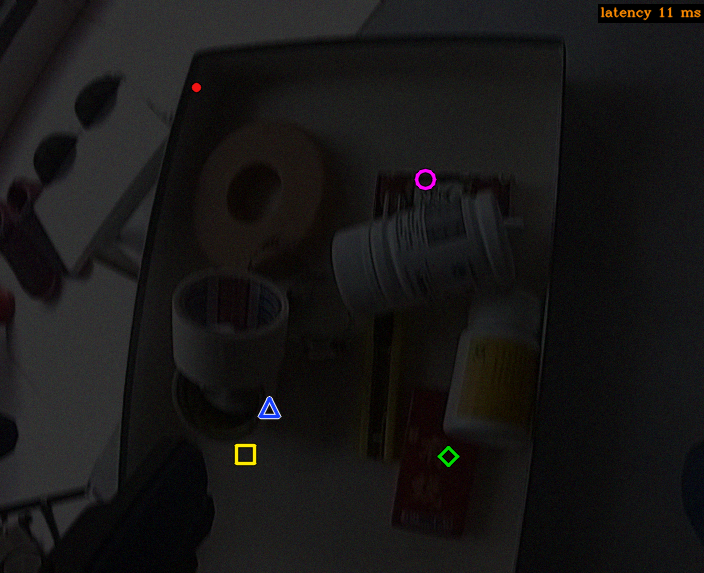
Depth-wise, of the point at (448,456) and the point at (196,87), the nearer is the point at (448,456).
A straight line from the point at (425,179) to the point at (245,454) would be seventeen centimetres long.
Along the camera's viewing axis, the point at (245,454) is twenty-nine centimetres out.
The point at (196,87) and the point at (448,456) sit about twenty-four centimetres from each other.
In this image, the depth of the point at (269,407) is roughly twenty-six centimetres.
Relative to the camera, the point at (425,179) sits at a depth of twenty-seven centimetres.
